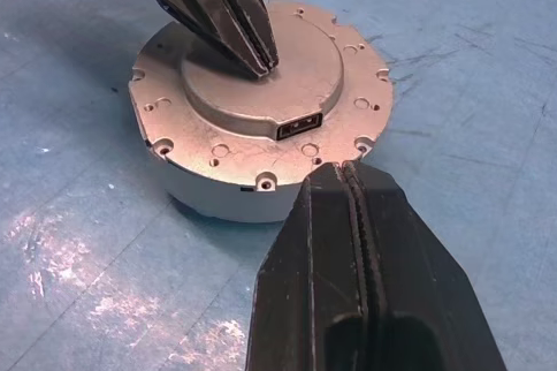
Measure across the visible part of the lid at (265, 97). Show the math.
Physical span ≈ 9.3 cm
Edge pixels: (139, 125), (387, 71)
Span in pixels = sqrt((387 - 139)^2 + (125 - 71)^2) = 254 px
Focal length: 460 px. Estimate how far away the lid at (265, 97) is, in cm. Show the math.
Depth = focal length * physical span / span in pixels = 460 * 9.3 / 254 = 16.8 cm
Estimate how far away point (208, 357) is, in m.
0.142
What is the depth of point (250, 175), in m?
0.140
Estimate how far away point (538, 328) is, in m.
0.156
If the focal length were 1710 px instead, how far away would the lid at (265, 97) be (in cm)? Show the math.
Depth = focal length * physical span / span in pixels = 1710 * 9.3 / 254 = 62.6 cm
